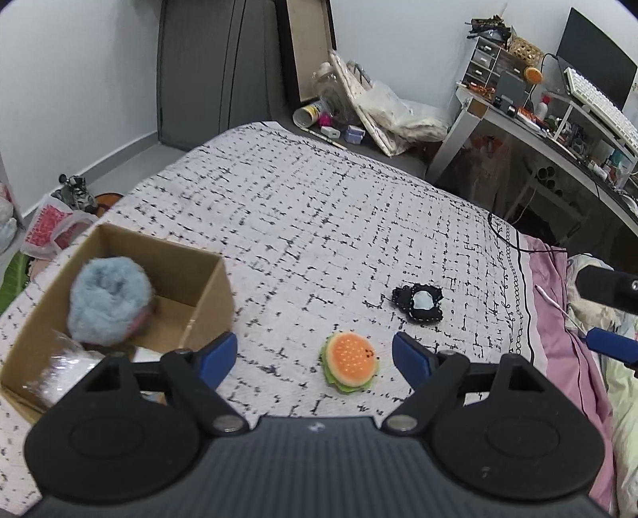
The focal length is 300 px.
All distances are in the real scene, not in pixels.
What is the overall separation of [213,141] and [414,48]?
30.11 inches

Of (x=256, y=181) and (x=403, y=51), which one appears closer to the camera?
(x=256, y=181)

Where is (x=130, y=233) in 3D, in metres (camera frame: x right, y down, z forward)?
(-0.178, -0.032, 0.245)

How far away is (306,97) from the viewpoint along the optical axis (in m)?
0.767

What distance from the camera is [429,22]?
2.260ft

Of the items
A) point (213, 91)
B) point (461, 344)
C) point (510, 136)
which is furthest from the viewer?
point (213, 91)

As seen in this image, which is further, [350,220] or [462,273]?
[350,220]

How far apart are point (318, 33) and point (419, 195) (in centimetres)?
69.7

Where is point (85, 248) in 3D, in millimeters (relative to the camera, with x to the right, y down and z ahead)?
(-227, -17, 229)

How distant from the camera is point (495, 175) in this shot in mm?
798

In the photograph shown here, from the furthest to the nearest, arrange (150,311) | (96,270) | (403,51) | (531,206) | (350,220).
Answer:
1. (531,206)
2. (403,51)
3. (350,220)
4. (150,311)
5. (96,270)

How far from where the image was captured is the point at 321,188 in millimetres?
508

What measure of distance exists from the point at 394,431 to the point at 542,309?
0.547 meters

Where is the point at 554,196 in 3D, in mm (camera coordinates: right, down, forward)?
(788, -230, 725)

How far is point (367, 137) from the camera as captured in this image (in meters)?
0.761

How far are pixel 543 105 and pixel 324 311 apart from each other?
0.960 meters

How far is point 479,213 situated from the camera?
55.2cm

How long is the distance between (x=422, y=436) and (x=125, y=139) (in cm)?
166.3

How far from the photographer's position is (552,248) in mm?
550

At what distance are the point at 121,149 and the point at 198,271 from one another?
1.408 metres

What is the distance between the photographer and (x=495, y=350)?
1.052 ft

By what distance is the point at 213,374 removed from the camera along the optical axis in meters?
0.104

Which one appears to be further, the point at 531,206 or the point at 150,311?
the point at 531,206
